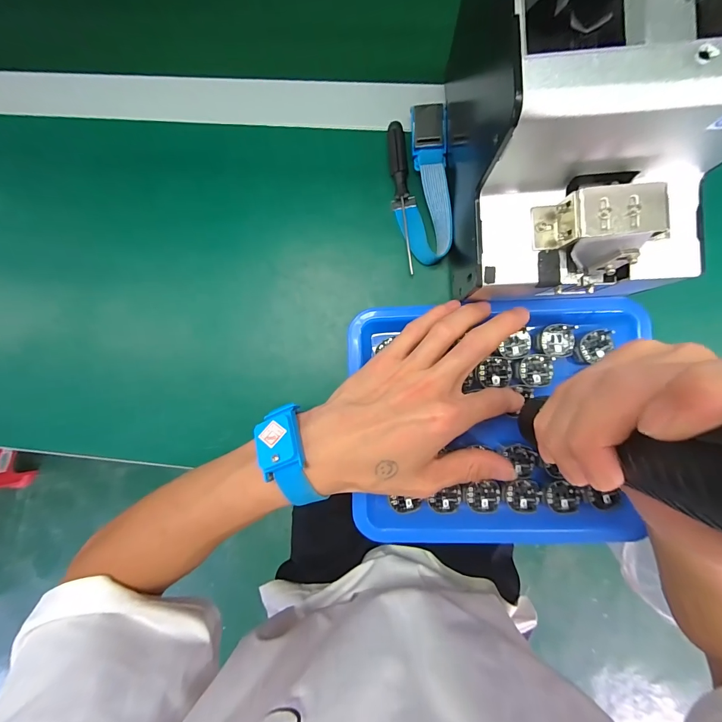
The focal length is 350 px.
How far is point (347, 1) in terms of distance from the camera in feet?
1.152

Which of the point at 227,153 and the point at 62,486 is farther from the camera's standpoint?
the point at 62,486

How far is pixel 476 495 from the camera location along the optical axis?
26.5 cm

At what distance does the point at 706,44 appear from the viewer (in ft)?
0.434

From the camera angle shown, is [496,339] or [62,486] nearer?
[496,339]

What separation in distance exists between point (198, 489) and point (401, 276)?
221 millimetres

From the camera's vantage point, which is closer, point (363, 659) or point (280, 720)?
point (280, 720)

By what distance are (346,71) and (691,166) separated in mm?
281

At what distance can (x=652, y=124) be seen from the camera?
182 millimetres

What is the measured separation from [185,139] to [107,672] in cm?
39.3

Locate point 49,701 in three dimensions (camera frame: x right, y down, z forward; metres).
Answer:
(-0.172, 0.188, 0.192)

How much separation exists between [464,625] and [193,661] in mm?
205

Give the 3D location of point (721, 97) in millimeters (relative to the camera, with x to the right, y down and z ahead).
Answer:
(140, -103, 136)

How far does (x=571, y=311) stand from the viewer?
0.256 meters

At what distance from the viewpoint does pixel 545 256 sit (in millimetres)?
199

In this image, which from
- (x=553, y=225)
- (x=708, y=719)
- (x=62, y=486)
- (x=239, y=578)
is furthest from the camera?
(x=62, y=486)

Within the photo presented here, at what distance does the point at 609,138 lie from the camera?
0.186 meters

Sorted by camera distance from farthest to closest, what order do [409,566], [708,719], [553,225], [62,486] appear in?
[62,486] → [409,566] → [708,719] → [553,225]

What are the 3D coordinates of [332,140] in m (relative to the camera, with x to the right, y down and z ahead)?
(-0.024, -0.185, 0.291)

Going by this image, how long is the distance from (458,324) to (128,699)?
0.295 meters

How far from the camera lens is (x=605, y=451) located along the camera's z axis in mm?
131

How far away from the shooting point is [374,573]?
0.405 m

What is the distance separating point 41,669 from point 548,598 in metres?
1.331
